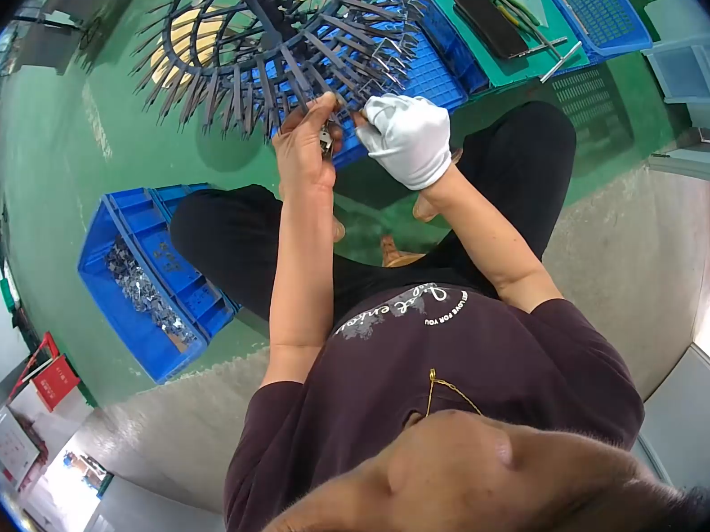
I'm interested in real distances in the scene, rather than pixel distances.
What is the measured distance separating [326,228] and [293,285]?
0.257 feet

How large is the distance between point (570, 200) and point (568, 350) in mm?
863

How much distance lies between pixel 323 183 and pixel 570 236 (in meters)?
0.936

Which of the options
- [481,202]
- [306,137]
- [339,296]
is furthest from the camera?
[339,296]

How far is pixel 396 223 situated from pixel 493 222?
1.612ft

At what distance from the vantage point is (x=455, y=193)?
1.004ft

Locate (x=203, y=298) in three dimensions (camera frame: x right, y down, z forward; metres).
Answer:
(-0.336, 0.074, 0.547)

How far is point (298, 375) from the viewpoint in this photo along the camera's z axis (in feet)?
0.900

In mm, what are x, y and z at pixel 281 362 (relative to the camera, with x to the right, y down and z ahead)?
(-89, 115, 310)

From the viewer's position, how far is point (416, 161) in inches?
10.62

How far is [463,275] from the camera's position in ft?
1.331

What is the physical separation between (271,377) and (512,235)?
13.64 inches

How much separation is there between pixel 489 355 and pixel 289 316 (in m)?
0.233

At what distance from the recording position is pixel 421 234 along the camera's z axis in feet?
2.646

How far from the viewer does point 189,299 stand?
519 mm

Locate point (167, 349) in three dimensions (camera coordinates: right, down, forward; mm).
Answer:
(-538, 242, 635)

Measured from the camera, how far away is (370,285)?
1.444 ft

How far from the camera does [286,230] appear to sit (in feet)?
0.984

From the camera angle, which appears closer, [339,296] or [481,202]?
[481,202]

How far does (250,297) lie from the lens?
0.595m

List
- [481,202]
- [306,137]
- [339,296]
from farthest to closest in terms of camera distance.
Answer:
1. [339,296]
2. [481,202]
3. [306,137]
